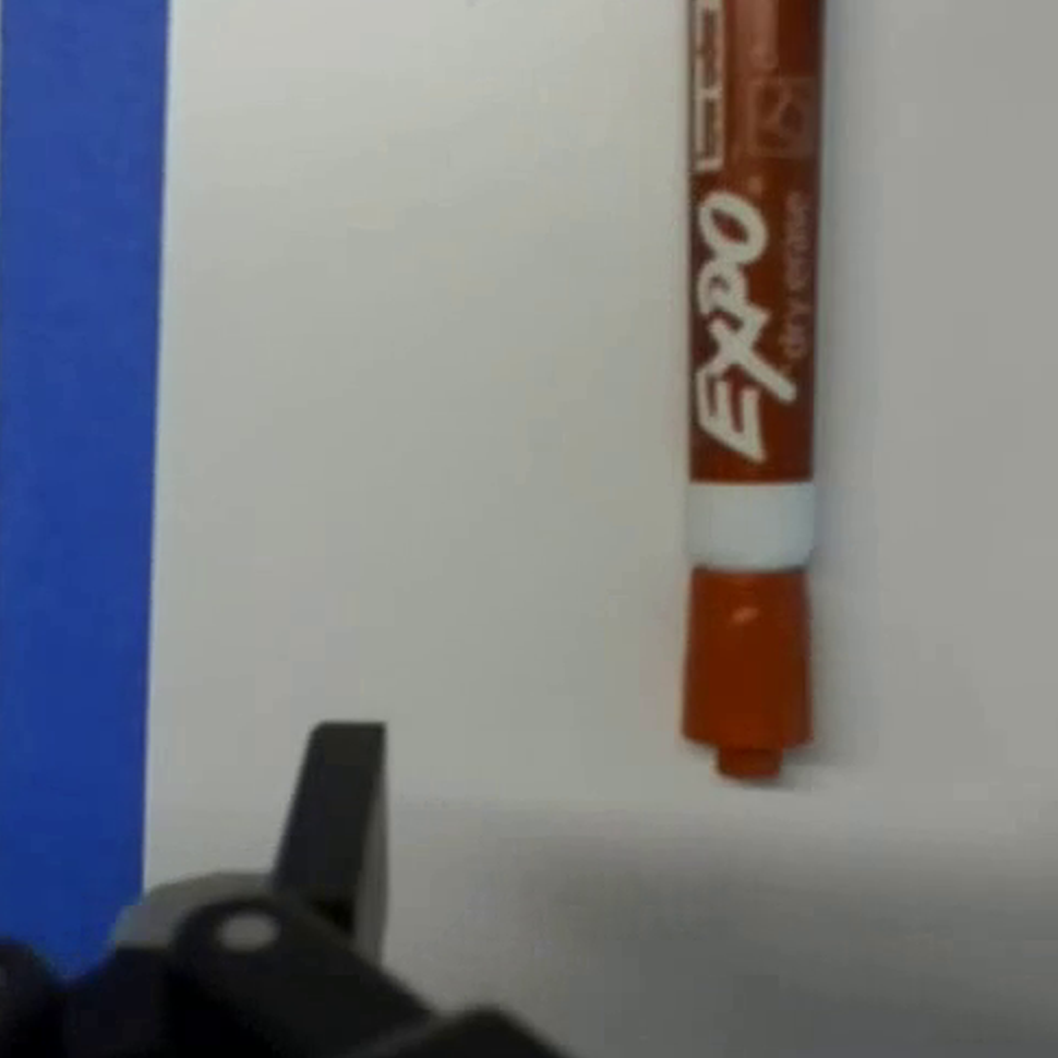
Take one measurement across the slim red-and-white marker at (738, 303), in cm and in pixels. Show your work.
Physical span ~ 1.7 cm
Endpoints: (690, 303), (819, 304)
Span in the image = sqrt((819 - 690)**2 + (304 - 303)**2) = 129 px
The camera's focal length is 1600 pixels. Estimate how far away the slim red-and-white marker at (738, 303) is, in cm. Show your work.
Distance = focal length * physical span / span in the image = 1600 * 1.7 / 129 = 21.1 cm
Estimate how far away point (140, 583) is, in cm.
23.2
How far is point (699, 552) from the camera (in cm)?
21.9
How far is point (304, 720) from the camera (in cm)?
23.3
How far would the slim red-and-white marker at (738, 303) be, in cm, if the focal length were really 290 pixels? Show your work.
Distance = focal length * physical span / span in the image = 290 * 1.7 / 129 = 3.8 cm
